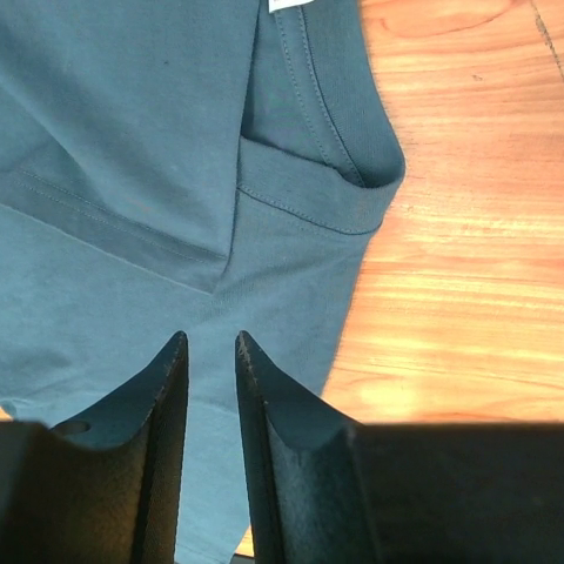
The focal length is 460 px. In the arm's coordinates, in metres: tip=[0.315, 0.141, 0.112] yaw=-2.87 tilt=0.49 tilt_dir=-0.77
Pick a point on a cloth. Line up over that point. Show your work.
Cloth: pixel (152, 169)
Where the gripper would land: (262, 241)
Error right in the picture ≈ -0.057 m
Error up in the picture ≈ 0.034 m
Picture right, in the arm's axes = (cos(yaw), sin(yaw)) = (cos(-2.87), sin(-2.87)) = (-0.963, -0.268)
Picture up, in the arm's axes = (-sin(yaw), cos(yaw)) = (0.268, -0.963)
Move = error right * picture right + error up * picture up = -0.057 * (-0.963, -0.268) + 0.034 * (0.268, -0.963) = (0.064, -0.017) m
Target = tip + move = (0.315, 0.141) + (0.064, -0.017) = (0.379, 0.124) m
Length of the move = sqrt(0.064^2 + (-0.017)^2) = 0.066 m
Lined up before the move (within 0.02 m)? 0.066 >= 0.02, so no
